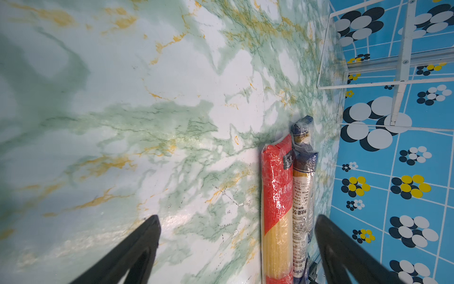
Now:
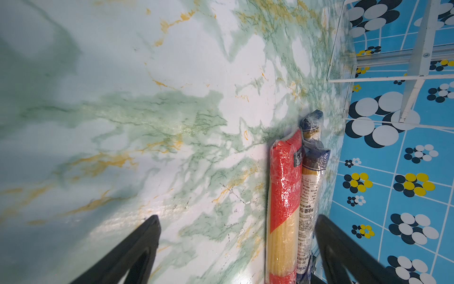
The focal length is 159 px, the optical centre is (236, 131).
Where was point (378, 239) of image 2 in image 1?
[379, 243]
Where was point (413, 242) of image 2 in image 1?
[413, 245]
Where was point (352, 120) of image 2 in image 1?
[347, 125]
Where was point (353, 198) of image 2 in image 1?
[352, 202]
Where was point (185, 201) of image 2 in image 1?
[179, 201]
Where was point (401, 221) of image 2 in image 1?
[401, 224]
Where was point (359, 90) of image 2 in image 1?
[352, 96]
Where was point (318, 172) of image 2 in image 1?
[308, 174]
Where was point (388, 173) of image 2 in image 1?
[385, 176]
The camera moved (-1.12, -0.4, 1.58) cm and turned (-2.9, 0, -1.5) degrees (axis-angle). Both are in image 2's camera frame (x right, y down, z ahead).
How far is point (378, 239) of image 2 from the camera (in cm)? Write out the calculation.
Match in image 1: (379, 243)
Lens distortion: small, but non-square pixels can throw off triangulation
Depth by eye ≈ 61.1 cm
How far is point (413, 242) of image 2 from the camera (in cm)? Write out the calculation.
Match in image 1: (413, 245)
Lens distortion: small, but non-square pixels can throw off triangulation
Depth by eye ≈ 55.5 cm
